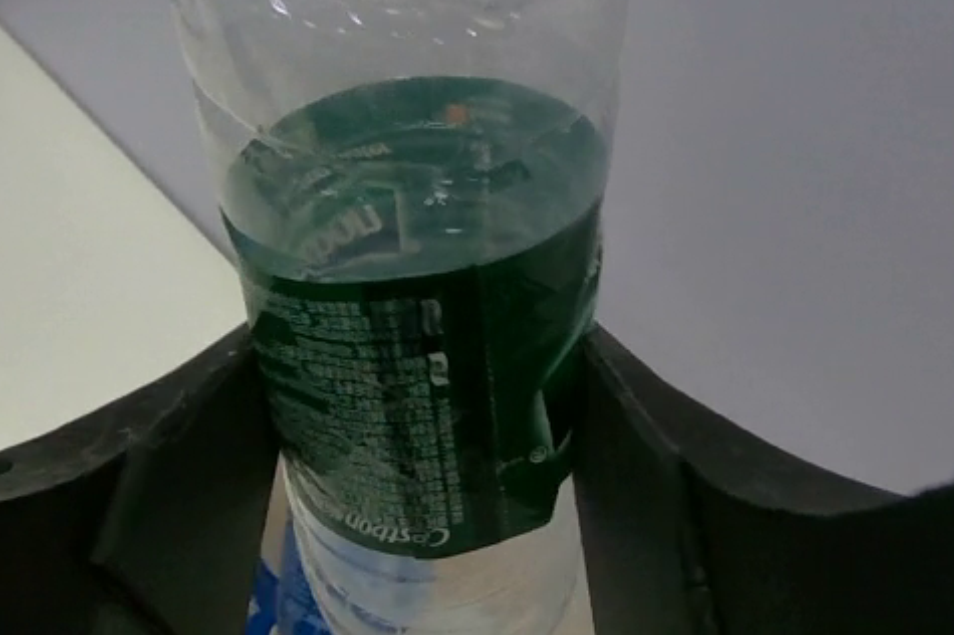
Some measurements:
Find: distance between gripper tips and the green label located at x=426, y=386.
3.8 cm
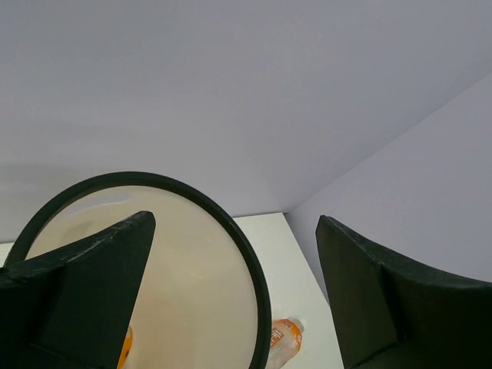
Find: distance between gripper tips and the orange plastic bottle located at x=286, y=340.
42.1 cm
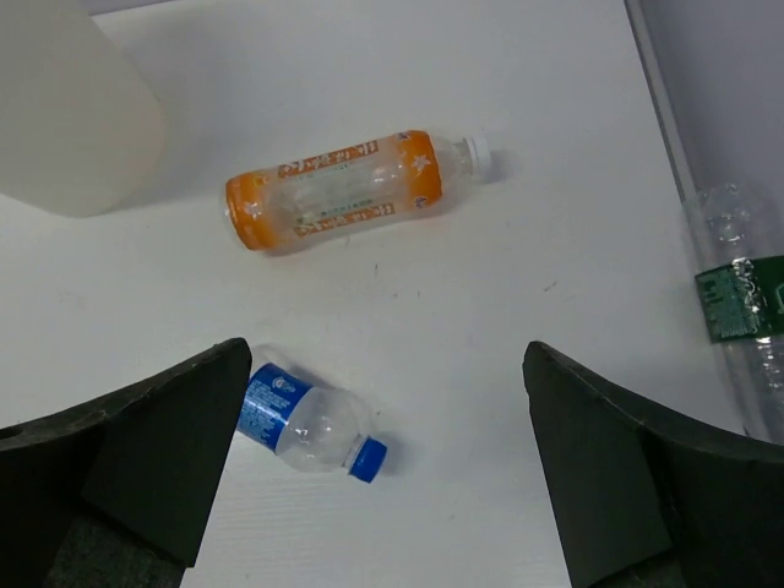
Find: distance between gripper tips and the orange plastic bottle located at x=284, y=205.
25.6 cm
